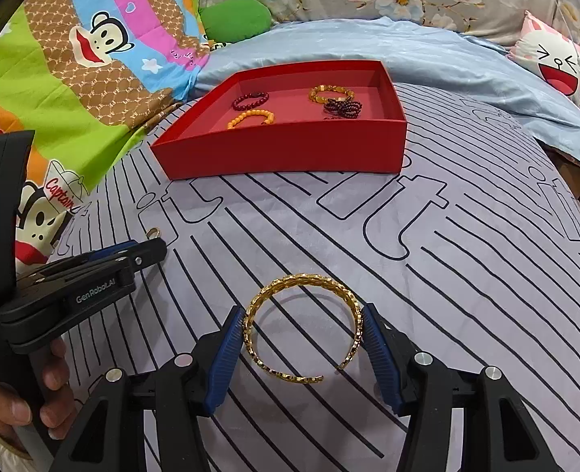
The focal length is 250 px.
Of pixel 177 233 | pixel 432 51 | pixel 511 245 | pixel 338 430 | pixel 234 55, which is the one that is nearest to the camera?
pixel 338 430

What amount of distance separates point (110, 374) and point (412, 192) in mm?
216

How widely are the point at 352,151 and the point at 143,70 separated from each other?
579 millimetres

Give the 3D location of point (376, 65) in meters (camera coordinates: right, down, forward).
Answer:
(0.126, -0.262, 0.302)

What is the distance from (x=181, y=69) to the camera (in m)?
0.510

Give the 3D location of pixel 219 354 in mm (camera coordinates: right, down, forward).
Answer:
(-26, 43, 82)

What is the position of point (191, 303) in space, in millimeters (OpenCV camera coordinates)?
(-68, 46, 159)

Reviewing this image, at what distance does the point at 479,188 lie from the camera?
0.171 m

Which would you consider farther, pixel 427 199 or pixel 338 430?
pixel 427 199

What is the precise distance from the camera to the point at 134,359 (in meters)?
0.138

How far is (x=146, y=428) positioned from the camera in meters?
0.104

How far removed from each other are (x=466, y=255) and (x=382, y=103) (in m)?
0.241

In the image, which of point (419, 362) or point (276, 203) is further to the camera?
point (276, 203)

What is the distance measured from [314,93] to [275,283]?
31.3cm

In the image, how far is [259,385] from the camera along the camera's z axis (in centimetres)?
11.9

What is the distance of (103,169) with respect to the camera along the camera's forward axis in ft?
1.214

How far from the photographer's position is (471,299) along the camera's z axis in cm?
12.0

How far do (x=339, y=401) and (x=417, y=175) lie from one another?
0.183 m

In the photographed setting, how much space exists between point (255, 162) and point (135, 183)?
183 millimetres

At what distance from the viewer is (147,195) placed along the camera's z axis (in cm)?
25.4

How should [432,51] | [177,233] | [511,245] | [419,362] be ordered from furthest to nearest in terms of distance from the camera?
[432,51] > [177,233] > [511,245] > [419,362]

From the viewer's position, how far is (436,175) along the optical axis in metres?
0.189

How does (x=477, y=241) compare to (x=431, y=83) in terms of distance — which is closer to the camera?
(x=477, y=241)
